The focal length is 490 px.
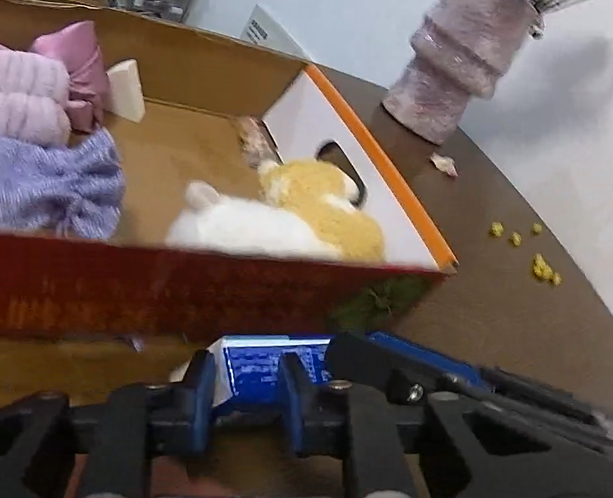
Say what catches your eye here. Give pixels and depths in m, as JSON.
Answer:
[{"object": "plush toy", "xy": [284, 218], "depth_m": 0.239}]

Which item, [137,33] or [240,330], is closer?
[240,330]

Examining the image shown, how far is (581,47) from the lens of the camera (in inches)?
24.74

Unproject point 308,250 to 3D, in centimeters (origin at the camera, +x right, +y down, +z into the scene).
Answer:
(0.1, 0.1, 23.3)

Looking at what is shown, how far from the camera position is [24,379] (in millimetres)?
164

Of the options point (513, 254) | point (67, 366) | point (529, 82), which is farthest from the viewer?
point (529, 82)

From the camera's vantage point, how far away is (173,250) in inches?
6.27

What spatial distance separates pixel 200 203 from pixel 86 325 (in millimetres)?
80

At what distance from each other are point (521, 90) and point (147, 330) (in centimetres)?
74.3

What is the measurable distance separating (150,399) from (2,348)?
0.117 m

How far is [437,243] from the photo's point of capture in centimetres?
26.5

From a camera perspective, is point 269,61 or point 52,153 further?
point 269,61

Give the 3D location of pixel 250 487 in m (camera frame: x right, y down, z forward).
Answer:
(-0.021, 0.100, 0.185)

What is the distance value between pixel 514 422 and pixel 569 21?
78.4 cm

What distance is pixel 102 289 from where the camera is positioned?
16.4 centimetres

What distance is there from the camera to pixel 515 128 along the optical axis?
73.7 centimetres

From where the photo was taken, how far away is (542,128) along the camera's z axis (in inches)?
27.48

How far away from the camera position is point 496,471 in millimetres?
67
